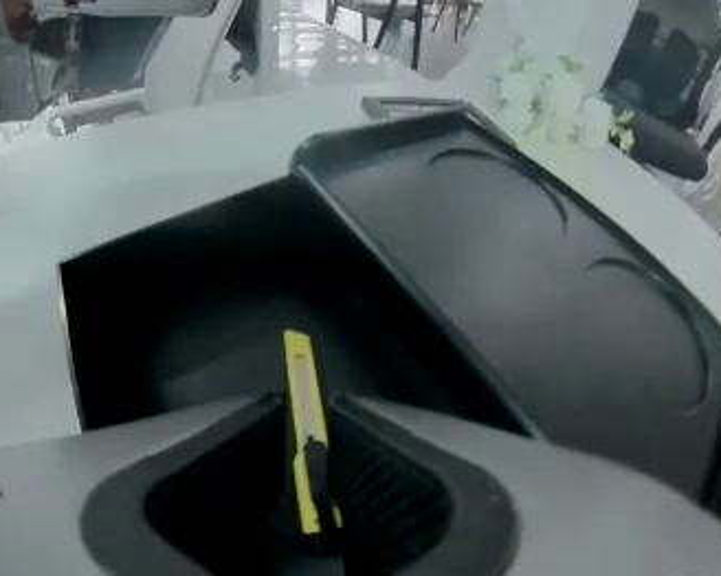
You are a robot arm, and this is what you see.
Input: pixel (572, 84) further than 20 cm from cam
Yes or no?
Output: yes
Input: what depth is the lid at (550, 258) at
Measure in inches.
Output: 5.9 in
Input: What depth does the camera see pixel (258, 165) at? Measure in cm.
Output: 26.2 cm
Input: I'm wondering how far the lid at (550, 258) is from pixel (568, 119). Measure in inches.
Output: 13.9 in
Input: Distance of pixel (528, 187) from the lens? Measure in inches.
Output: 7.0 in
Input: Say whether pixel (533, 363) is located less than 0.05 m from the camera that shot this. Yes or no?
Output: no
